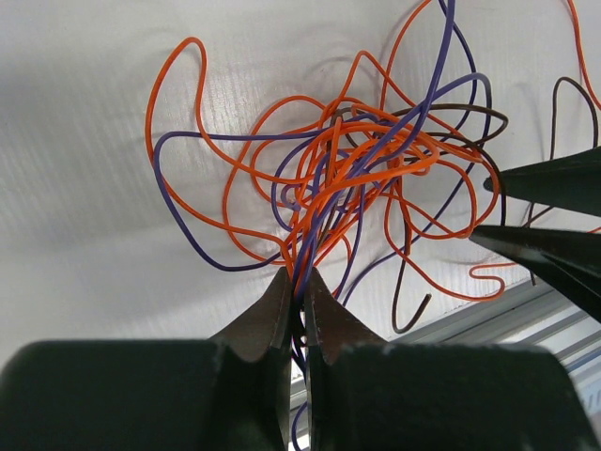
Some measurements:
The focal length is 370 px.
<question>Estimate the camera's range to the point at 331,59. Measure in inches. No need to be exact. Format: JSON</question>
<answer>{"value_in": 7}</answer>
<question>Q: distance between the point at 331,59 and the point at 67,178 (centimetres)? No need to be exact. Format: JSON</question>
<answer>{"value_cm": 12}</answer>
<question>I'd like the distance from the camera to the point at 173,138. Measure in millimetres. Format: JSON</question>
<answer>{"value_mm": 153}</answer>
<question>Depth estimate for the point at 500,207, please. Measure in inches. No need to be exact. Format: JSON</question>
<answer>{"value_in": 9}</answer>
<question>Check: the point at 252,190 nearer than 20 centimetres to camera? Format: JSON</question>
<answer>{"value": true}</answer>
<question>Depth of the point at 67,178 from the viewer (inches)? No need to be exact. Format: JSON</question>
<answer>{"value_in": 6}</answer>
